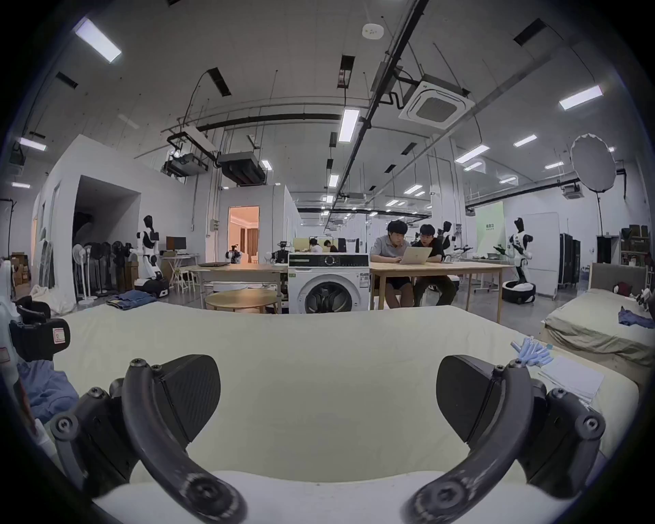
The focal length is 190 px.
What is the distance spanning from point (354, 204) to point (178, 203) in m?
6.735

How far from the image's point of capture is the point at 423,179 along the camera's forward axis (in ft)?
22.354

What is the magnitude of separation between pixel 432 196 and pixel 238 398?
7.409 metres

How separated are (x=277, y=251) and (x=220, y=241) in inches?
166.13

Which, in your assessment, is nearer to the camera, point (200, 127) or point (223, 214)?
point (200, 127)

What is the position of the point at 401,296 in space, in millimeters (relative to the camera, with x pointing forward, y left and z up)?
(1974, -800, -372)

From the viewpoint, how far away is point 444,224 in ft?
12.092

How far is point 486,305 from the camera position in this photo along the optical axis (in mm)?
2502

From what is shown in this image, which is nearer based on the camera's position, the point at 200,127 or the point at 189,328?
the point at 189,328

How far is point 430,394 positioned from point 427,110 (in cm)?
371.7

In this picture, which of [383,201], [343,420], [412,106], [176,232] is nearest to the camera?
[343,420]

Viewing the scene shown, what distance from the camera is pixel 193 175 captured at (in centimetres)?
485.4

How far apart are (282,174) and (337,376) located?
29.239ft

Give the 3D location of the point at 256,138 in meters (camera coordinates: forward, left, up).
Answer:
(5.752, 2.554, 4.445)

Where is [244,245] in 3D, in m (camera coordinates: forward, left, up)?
(6.292, 2.854, 0.564)

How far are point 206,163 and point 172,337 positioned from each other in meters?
6.387

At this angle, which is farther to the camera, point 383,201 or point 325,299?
point 383,201

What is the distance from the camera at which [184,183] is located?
4.796 metres

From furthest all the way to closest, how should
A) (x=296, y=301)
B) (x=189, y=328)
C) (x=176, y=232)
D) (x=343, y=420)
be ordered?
(x=176, y=232) → (x=296, y=301) → (x=189, y=328) → (x=343, y=420)

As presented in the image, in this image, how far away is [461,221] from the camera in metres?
5.452

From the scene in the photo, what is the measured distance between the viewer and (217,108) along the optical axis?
3.329 m

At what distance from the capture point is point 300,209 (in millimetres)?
8074

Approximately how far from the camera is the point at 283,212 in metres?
6.075
